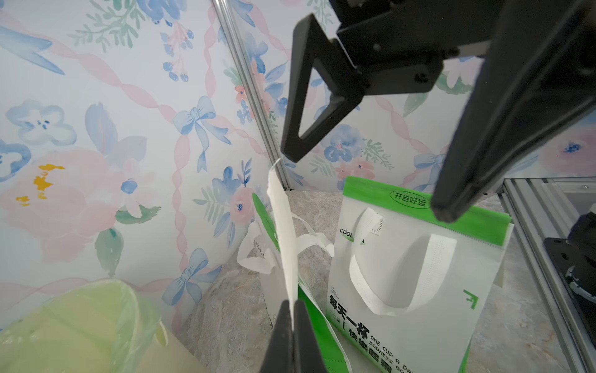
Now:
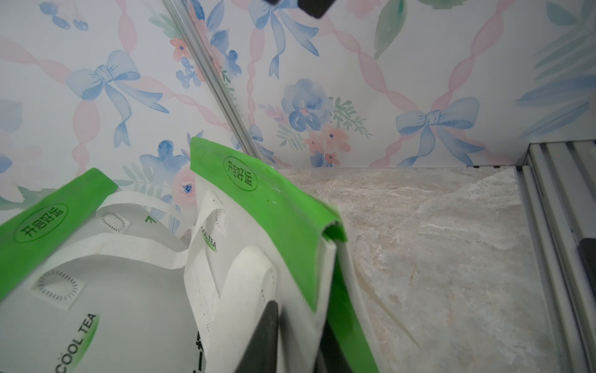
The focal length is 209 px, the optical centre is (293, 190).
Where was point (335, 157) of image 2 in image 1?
hidden
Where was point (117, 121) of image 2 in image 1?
[200, 151]
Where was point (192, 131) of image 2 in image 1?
[244, 158]
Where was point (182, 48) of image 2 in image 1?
[241, 92]
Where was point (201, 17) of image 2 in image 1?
[262, 71]
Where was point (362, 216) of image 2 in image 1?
hidden
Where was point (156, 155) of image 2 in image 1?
[222, 179]
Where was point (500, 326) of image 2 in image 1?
[509, 290]
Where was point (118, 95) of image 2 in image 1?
[202, 131]
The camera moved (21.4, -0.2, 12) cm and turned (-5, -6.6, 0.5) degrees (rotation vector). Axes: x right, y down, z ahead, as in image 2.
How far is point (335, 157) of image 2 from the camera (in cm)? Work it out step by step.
Match in image 1: hidden, so can't triangulate
Depth by eye ≈ 62.3 cm
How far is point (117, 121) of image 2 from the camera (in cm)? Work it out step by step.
Match in image 1: (200, 151)
Lens distortion: small
With the camera's turn undone = (200, 151) rotated by (5, 6.6, -0.5) degrees = (226, 135)
Disparity in x = 226 - 117 = 109 px
Pixels from centre = 226 - 293 = -67 px
Depth = (focal length × move right - pixels from centre × move ahead) / disparity = (209 × 21.4 - (-67) × 12) / 109 = (4472.6 - (-804)) / 109 = 5276.6 / 109 = 48.4 cm
